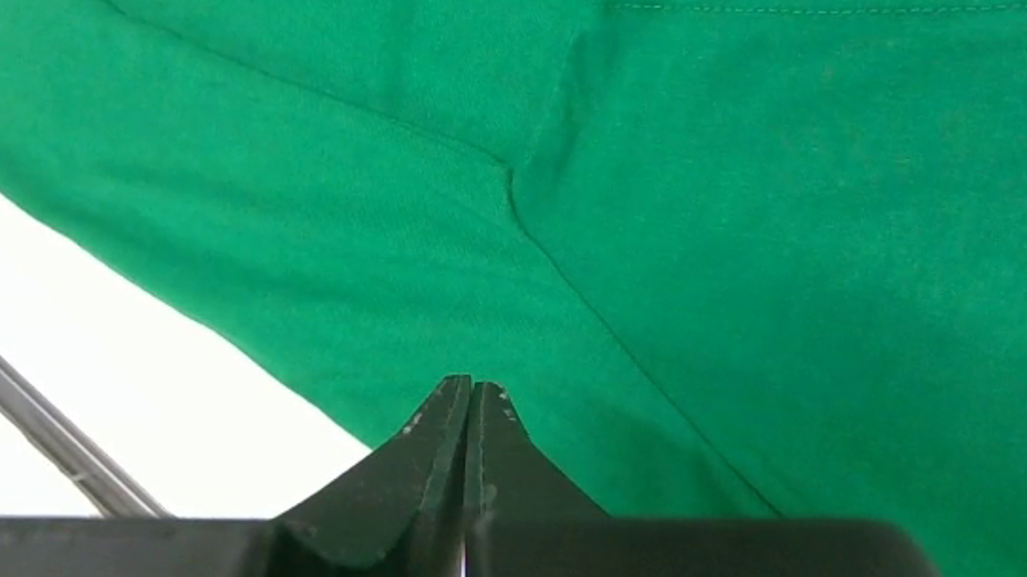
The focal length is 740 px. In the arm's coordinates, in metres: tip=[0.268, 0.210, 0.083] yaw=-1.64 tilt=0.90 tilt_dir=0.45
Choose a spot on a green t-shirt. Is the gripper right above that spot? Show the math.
Green t-shirt: at (710, 150)
Where the gripper would land: (609, 348)
Offset right in the image ≈ 0.026 m
Offset up in the image ≈ 0.053 m
Image right, in the arm's axes = (cos(yaw), sin(yaw)) = (cos(-1.64), sin(-1.64)) = (-0.069, -0.998)
Image up, in the arm's axes = (-sin(yaw), cos(yaw)) = (0.998, -0.069)
Move = offset right × image right + offset up × image up = 0.026 × (-0.069, -0.998) + 0.053 × (0.998, -0.069) = (0.051, -0.030) m
Goal = tip + move = (0.268, 0.210) + (0.051, -0.030) = (0.319, 0.180) m
Distance to move = √(0.051² + (-0.030)²) = 0.059 m
Lined up (within 0.02 m)? 0.059 ≥ 0.02, so no
